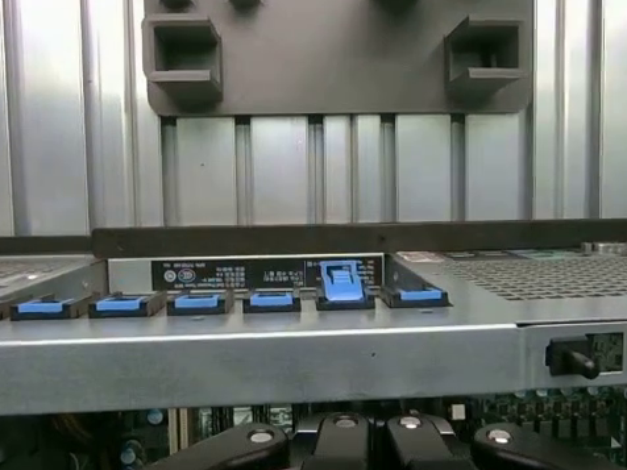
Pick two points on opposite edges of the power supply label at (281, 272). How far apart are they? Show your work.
Real span ≈ 11.8 cm
Opposite edges: (152, 275), (381, 271)
Span in the image = √((381 - 152)² + (275 - 271)²) = 229 px
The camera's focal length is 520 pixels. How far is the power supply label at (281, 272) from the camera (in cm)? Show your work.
Distance = focal length · real span / span in the image = 520 · 11.8 / 229 = 26.8 cm
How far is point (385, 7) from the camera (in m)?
0.281
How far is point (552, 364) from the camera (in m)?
0.124
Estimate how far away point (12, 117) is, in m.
0.274
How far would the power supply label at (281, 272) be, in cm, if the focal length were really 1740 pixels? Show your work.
Distance = focal length · real span / span in the image = 1740 · 11.8 / 229 = 89.7 cm
